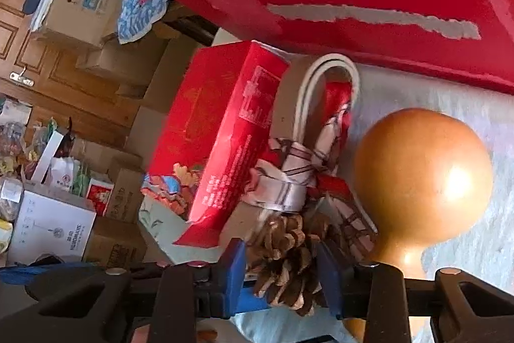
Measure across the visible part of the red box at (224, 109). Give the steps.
Actual span ≈ 12.3 cm
Endpoints: (182, 216), (251, 42)
Span in pixels = √((251 − 182)² + (216 − 42)²) = 187 px
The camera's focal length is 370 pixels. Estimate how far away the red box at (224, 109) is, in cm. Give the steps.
Distance = focal length × actual span / span in pixels = 370 × 12.3 / 187 = 24.3 cm
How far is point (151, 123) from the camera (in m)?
2.285
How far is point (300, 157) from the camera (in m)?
0.197
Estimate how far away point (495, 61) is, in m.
0.127
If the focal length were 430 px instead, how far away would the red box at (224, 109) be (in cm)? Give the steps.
Distance = focal length × actual span / span in pixels = 430 × 12.3 / 187 = 28.3 cm
